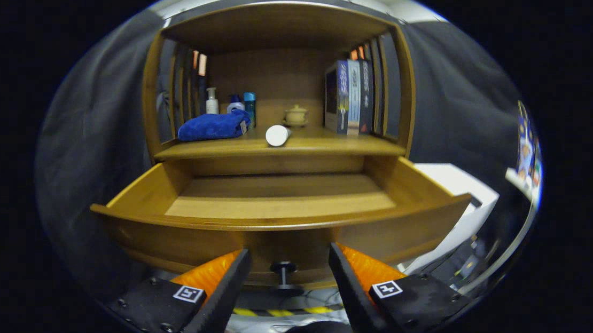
Question: Could you check if the point at 222,192 is closer to the camera than 30 centimeters? Return a boolean.
Answer: false

Question: Distance of the small lidded cup from the lens, in centimeters? It may not be in the frame, in which case answer "NOT_FOUND".
Answer: about 53 centimeters

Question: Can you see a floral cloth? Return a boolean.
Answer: false

